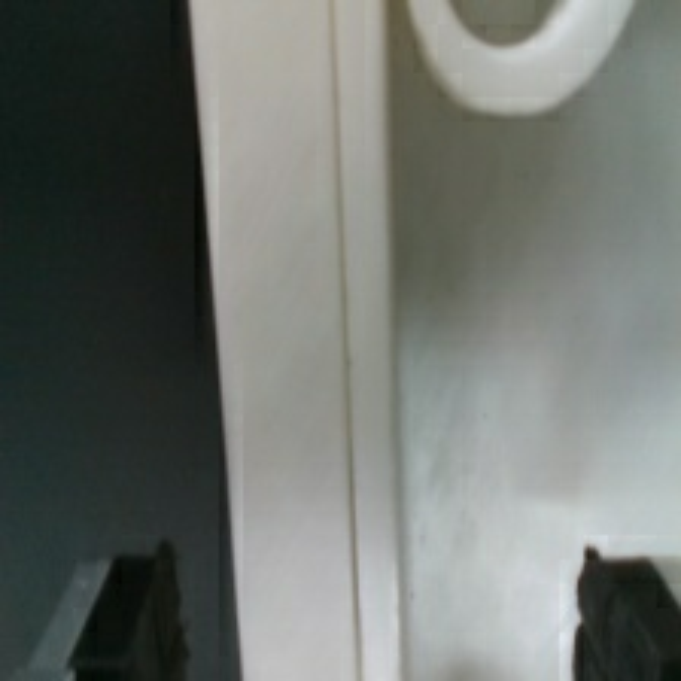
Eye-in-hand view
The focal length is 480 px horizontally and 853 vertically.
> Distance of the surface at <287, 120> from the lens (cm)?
I'd say 7.0 centimetres.
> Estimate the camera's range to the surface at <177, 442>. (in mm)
Somewhere near 112 millimetres.
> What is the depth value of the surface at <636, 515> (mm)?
Around 96 millimetres.
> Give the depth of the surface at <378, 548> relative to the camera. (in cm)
The depth is 7.8 centimetres.
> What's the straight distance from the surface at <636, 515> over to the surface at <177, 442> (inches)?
That's roughly 3.9 inches.
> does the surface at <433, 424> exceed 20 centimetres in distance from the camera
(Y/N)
N.
